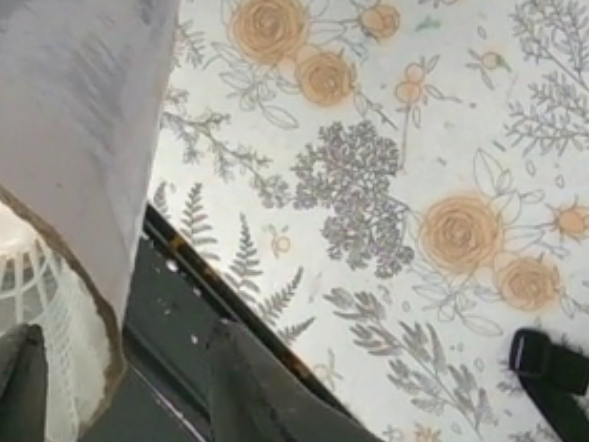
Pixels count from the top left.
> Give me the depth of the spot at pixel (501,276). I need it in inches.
The depth is 19.4 inches.
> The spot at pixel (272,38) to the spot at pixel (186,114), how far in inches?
About 2.4 inches apart.
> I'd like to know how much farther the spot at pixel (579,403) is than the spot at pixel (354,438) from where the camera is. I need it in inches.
Close to 15.7 inches.
